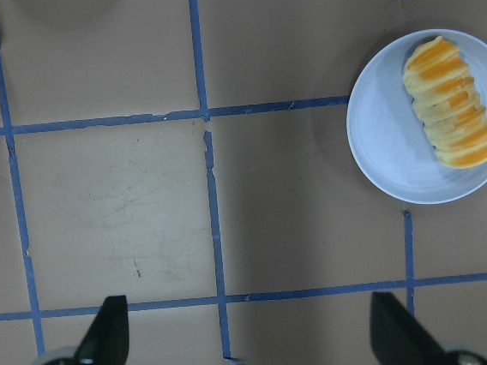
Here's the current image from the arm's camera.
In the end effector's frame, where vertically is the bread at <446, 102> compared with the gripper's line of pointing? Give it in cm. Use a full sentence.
In the gripper's frame, the bread at <446, 102> sits relative to its pointing line, up or down, at 9.0 centimeters up.
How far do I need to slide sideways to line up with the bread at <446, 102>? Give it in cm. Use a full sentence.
Centering the tool tip on the bread at <446, 102> calls for a sideways translation of 23.6 centimeters right.
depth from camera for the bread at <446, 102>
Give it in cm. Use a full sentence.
From the viewpoint of this photo, the bread at <446, 102> is 43.1 centimeters away.
